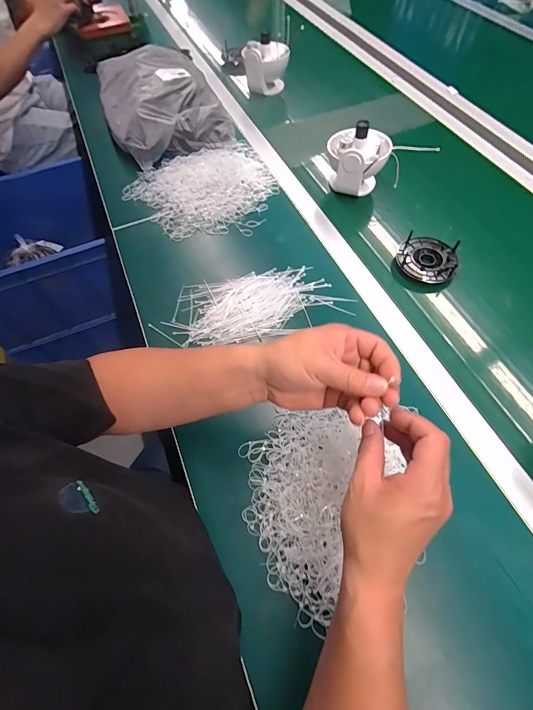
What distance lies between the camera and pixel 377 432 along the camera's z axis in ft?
1.00

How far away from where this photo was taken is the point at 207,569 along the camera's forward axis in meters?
0.35

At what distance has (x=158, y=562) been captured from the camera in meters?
0.28

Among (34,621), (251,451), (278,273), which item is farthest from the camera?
(278,273)

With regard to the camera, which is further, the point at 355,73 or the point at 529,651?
the point at 355,73

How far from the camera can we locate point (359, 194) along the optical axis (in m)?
0.69

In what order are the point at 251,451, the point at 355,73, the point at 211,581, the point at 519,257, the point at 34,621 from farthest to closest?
the point at 355,73 > the point at 519,257 > the point at 251,451 > the point at 211,581 > the point at 34,621

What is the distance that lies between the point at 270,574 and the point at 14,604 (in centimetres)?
26.6

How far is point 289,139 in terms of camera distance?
2.736 feet

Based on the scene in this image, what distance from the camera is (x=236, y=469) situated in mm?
439

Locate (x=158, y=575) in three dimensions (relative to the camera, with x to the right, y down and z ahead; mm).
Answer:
(-87, 178, 275)

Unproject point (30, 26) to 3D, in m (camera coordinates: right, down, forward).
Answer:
(-0.612, -0.851, 0.883)

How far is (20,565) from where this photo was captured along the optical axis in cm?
18.9

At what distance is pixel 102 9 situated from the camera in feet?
3.49

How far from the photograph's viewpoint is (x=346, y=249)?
915 mm

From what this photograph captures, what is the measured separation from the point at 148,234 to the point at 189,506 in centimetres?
49.4

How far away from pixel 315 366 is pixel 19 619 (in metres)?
0.24

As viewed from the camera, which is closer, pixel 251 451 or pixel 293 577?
pixel 293 577

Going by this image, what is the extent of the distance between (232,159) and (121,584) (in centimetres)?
76.4

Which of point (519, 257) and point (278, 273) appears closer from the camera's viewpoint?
point (278, 273)

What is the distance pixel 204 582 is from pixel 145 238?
0.57 metres

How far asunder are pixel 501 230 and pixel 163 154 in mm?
747

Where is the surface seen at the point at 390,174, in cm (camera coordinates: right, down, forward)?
(23.9, -34.9, 65.9)
